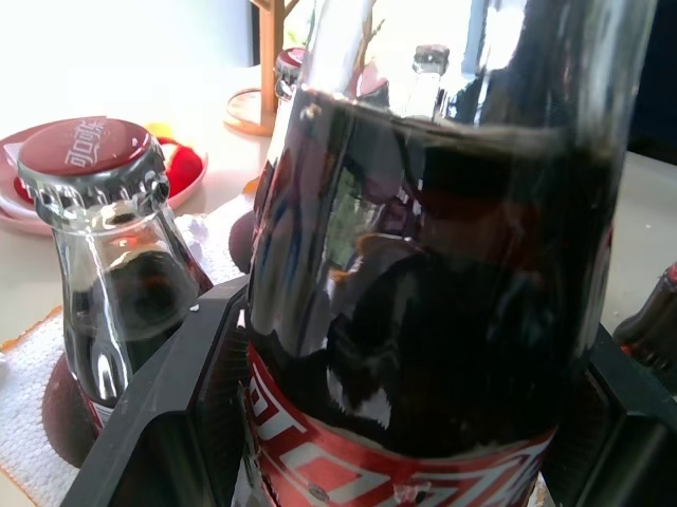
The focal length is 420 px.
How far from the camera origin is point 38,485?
114 millimetres

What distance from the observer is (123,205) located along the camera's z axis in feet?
0.327

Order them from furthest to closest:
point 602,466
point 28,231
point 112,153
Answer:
1. point 28,231
2. point 112,153
3. point 602,466

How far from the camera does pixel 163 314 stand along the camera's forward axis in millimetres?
116

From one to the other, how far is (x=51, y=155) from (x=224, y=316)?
0.199ft

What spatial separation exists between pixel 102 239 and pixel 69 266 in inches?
0.52

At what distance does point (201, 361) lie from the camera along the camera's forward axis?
0.063 meters

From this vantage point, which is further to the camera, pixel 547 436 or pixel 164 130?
pixel 164 130

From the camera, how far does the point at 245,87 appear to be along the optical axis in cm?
62.0

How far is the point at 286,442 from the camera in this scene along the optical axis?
2.40 inches

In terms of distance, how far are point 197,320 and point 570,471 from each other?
6.5cm

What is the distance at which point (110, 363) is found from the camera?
11.3 centimetres

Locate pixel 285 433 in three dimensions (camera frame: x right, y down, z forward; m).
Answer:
(-0.008, 0.026, 0.061)

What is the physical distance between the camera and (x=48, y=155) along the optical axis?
94 mm

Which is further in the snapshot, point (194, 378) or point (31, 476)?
point (31, 476)

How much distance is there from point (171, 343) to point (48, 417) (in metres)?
0.089

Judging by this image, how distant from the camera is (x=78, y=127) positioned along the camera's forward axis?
0.101 metres

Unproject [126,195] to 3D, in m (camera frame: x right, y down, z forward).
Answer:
(-0.051, -0.014, 0.099)

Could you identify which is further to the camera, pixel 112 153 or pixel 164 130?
pixel 164 130

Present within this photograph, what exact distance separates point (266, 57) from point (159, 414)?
1.719 ft

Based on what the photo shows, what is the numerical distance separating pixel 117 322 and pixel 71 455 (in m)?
0.045

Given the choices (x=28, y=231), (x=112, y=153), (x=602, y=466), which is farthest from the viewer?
(x=28, y=231)

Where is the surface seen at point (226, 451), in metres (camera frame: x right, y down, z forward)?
(-0.018, 0.032, 0.067)
